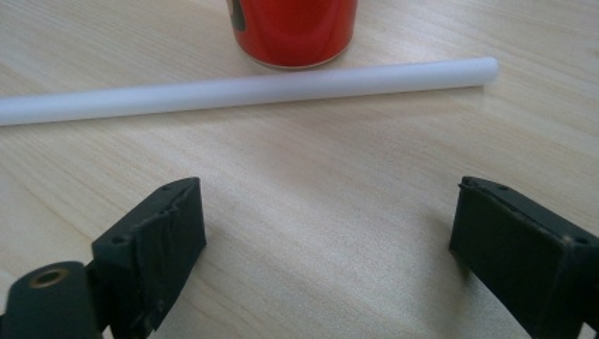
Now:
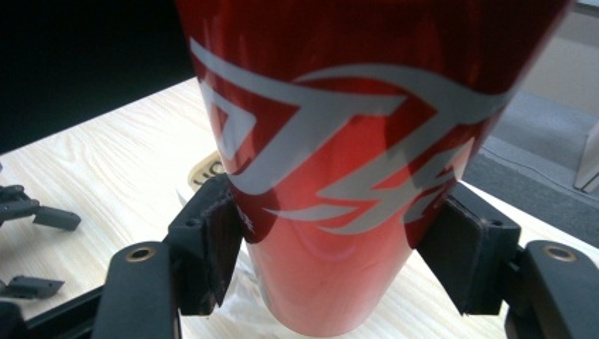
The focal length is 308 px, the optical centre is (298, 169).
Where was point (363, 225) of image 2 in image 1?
out of view
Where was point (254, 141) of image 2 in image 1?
out of view
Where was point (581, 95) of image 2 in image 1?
out of view
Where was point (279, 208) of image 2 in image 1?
moved
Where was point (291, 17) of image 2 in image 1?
moved
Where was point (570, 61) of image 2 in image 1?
out of view
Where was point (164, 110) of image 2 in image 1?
out of view
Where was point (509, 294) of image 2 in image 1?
on the gripper
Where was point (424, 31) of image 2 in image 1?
moved
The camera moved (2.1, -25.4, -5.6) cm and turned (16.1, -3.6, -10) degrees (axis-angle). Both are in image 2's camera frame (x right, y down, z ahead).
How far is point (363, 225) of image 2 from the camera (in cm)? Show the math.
In image 1: out of view, so can't triangulate
Depth by eye ≈ 6.1 cm
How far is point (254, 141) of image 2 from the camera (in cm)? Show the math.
In image 1: out of view, so can't triangulate
Depth by eye ≈ 5.1 cm
